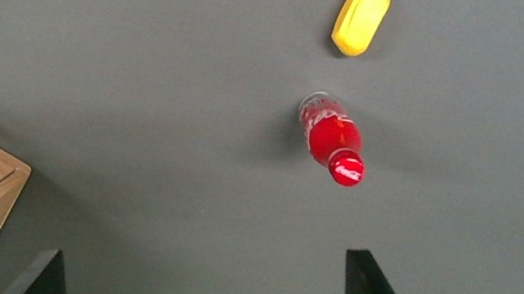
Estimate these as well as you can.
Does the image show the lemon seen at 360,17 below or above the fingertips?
Above.
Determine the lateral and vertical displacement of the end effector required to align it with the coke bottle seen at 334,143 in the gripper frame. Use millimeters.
Right by 103 mm; down by 26 mm.
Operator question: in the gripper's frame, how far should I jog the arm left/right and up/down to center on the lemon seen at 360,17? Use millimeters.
Right by 146 mm; up by 90 mm.
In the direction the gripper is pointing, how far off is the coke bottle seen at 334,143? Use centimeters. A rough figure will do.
28 cm.
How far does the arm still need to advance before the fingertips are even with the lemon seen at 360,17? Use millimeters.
363 mm.
